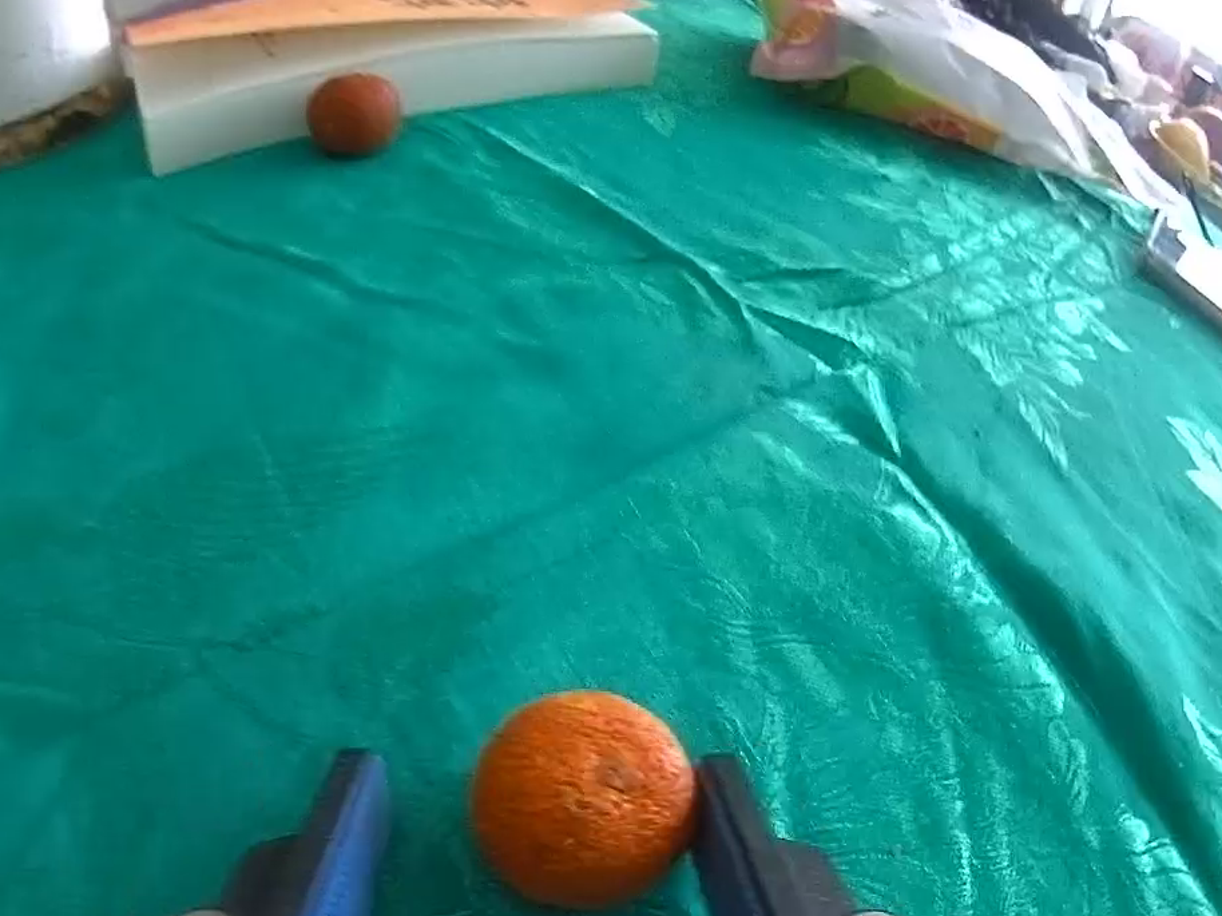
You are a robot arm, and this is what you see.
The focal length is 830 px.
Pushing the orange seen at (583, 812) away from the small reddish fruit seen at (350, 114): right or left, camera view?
Right.
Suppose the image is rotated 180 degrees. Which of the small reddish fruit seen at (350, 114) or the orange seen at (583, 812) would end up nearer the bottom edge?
The small reddish fruit.
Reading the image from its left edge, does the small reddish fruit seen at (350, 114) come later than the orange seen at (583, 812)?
No.
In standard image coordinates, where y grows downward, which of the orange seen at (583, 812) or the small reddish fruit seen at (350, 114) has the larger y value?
The orange.
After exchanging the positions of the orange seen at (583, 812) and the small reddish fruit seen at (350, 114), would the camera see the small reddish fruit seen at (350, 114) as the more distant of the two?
No.
